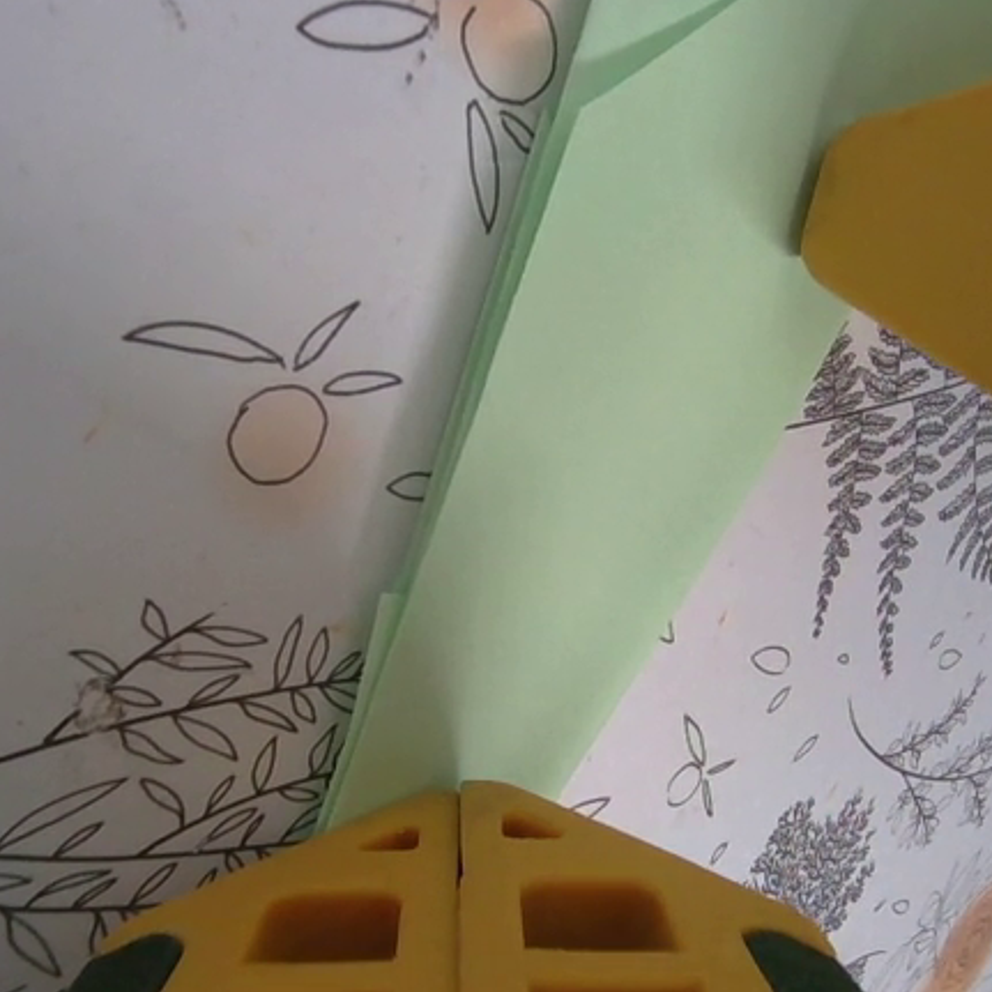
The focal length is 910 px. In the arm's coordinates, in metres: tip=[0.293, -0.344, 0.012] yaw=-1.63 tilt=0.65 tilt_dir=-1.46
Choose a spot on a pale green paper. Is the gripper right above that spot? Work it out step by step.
Pale green paper: pixel (668, 327)
Spot straight below the gripper: (446, 820)
Gap right in the picture ≈ 0.027 m
Gap up in the picture ≈ 0.049 m
Picture right, in the arm's axes = (cos(yaw), sin(yaw)) = (cos(-1.63), sin(-1.63)) = (-0.059, -0.998)
Picture up, in the arm's axes = (-sin(yaw), cos(yaw)) = (0.998, -0.059)
Move = gap right × picture right + gap up × picture up = 0.027 × (-0.059, -0.998) + 0.049 × (0.998, -0.059) = (0.047, -0.030) m
New position = tip + move = (0.293, -0.344) + (0.047, -0.030) = (0.340, -0.374) m
Distance to move = √(0.047² + (-0.030)²) = 0.056 m
Lined up (within 0.02 m)? 0.056 ≥ 0.02, so no
